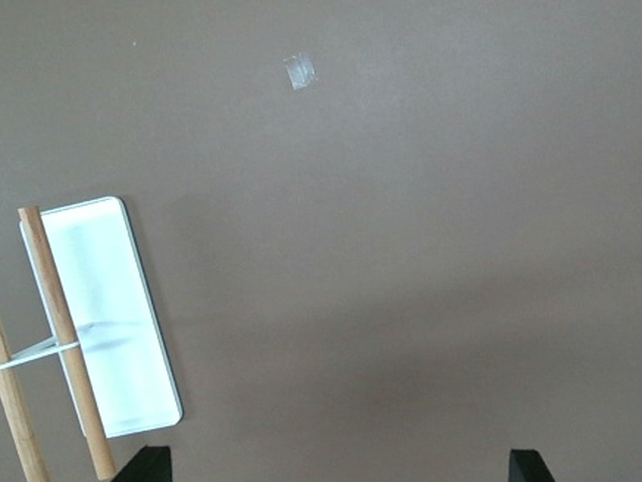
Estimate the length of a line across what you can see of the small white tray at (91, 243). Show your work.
Actual size ≈ 24.0 cm
Opposite edges: (80, 202), (145, 430)
Size in pixels = √((145 − 80)² + (430 − 202)²) = 237 px
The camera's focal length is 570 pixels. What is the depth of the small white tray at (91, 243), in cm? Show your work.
Distance from the camera = focal length × actual size ÷ size in pixels = 570 × 24.0 ÷ 237 = 57.7 cm
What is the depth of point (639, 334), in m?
0.56
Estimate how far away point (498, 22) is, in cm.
52.3
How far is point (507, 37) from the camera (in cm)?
52.5
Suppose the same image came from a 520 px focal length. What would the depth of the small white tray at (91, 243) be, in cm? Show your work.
Distance from the camera = focal length × actual size ÷ size in pixels = 520 × 24.0 ÷ 237 = 52.7 cm
